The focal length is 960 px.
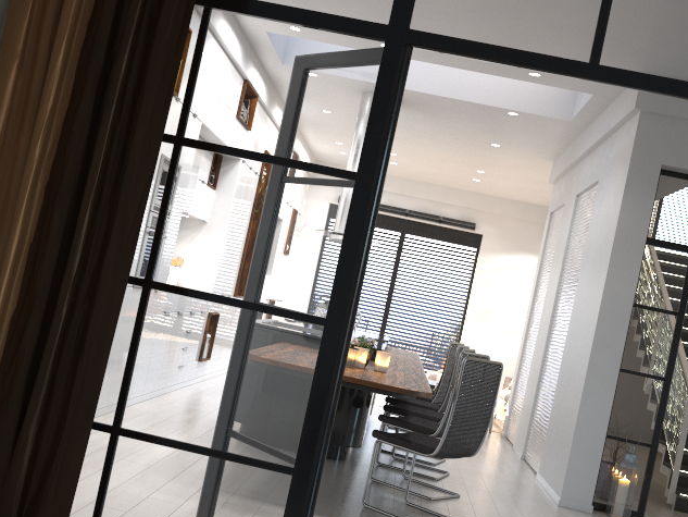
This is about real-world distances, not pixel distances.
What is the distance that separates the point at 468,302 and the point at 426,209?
65.6 inches

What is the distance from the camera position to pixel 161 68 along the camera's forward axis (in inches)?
119

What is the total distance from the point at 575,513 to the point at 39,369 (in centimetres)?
518

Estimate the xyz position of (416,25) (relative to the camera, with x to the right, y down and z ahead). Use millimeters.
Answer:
(252, -806, 3356)

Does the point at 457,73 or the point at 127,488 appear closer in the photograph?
the point at 127,488

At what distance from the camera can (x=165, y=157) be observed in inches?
133

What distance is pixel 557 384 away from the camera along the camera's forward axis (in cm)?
852

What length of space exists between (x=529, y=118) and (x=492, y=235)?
621 cm

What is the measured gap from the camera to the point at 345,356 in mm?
3295

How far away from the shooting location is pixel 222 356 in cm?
333

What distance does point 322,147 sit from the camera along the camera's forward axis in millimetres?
3352

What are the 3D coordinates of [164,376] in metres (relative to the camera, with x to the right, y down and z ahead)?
(-0.63, 0.41, 3.34)

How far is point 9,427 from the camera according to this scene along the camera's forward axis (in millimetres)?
3015

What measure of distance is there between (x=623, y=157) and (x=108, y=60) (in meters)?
5.50

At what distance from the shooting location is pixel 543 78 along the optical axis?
814 centimetres

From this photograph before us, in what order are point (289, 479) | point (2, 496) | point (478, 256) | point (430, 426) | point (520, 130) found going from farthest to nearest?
1. point (478, 256)
2. point (520, 130)
3. point (430, 426)
4. point (289, 479)
5. point (2, 496)

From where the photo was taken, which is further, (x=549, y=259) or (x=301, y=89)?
(x=549, y=259)

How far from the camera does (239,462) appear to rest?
3.30 m

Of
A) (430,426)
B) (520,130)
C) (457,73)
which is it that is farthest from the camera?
(520,130)

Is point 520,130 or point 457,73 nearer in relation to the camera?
point 457,73

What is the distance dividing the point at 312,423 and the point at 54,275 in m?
0.99

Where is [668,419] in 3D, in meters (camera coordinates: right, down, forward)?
(3.01, 1.49, 8.96)

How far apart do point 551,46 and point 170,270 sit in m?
1.53
